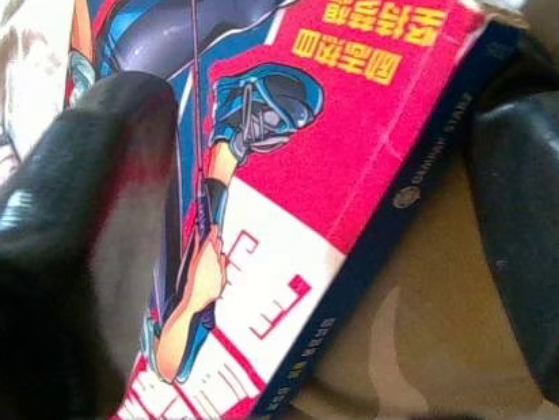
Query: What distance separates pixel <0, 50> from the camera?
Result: 32.0 cm
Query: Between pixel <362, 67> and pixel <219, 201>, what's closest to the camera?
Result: pixel <362, 67>
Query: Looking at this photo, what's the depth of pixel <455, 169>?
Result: 8.8 cm
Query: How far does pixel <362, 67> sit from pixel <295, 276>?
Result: 4.4 cm
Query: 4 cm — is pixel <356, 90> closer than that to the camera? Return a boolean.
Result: false
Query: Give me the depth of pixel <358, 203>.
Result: 9.2 cm
